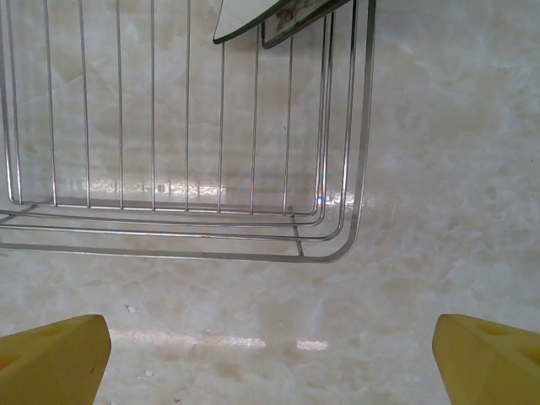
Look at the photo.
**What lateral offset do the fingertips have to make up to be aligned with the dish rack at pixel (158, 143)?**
107 mm to the left

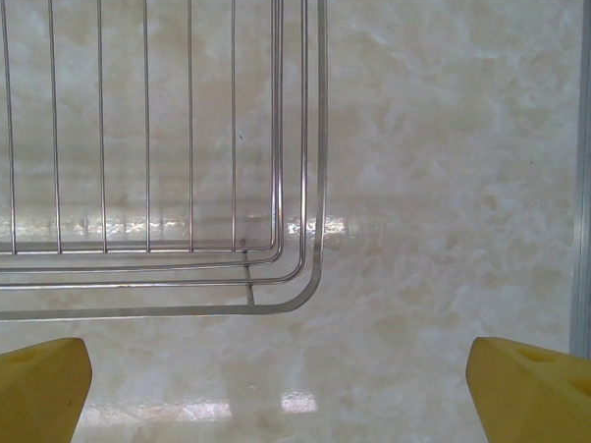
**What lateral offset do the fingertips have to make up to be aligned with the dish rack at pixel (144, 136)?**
99 mm to the left

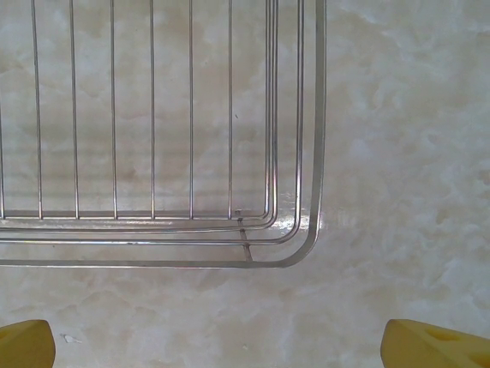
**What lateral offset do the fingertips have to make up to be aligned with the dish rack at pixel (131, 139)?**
71 mm to the left

